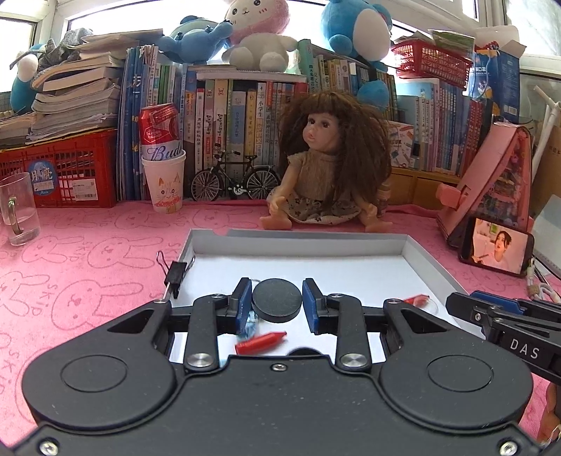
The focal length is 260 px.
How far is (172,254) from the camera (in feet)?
1.039

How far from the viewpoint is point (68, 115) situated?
335 mm

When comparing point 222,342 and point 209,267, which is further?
point 209,267

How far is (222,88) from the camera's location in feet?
1.440

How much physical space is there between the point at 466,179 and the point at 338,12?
0.437m

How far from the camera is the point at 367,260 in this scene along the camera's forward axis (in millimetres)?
339

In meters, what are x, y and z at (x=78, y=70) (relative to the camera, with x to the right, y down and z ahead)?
(-0.366, -0.275, 0.309)

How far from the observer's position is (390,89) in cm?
50.7

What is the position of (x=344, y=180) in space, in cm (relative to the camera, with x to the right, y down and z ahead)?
(10.5, -6.6, 40.9)

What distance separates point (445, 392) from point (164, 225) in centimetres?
41.2

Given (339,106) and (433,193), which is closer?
(339,106)

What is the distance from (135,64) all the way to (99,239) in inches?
12.17

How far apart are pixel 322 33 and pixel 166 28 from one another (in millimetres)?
382

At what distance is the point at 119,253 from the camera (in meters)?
0.300

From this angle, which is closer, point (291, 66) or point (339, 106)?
point (339, 106)

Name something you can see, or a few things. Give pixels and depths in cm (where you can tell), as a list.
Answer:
- can (159,129): 35.6 cm
- white tray (298,236): 33.1 cm
- glass mug (17,211)
- red clip (260,343): 19.3 cm
- doll (329,157): 41.0 cm
- flat black round lid (276,295): 16.4 cm

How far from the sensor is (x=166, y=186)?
0.403 metres

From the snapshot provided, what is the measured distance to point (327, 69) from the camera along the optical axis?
19.04 inches
